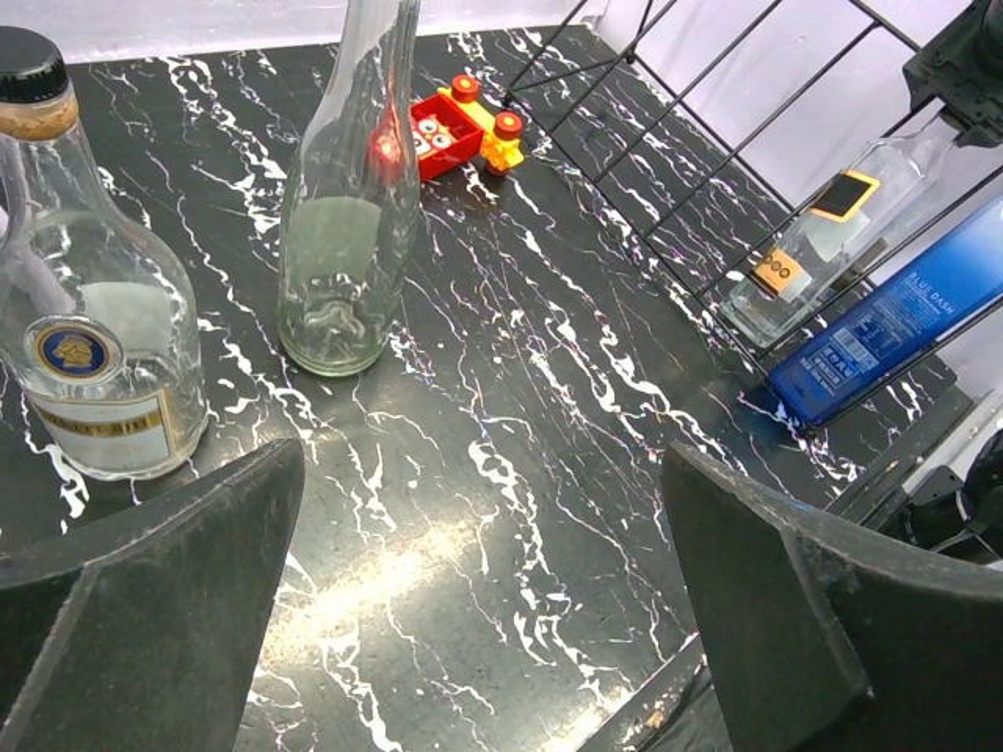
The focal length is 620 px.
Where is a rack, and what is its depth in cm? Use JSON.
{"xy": [920, 356], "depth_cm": 50.8}
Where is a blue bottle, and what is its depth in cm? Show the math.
Location: (945, 285)
Edges: (882, 285), (928, 345)
Span in the image = sqrt((928 - 882)^2 + (345 - 285)^2) = 76 px
True span ≈ 6.1 cm
Distance from the camera = focal length * true span / span in the image = 620 * 6.1 / 76 = 49.8 cm
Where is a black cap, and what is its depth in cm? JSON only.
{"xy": [33, 69], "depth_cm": 19.7}
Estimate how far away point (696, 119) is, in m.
0.838
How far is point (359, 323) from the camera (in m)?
0.415
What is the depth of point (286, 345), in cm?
44.4
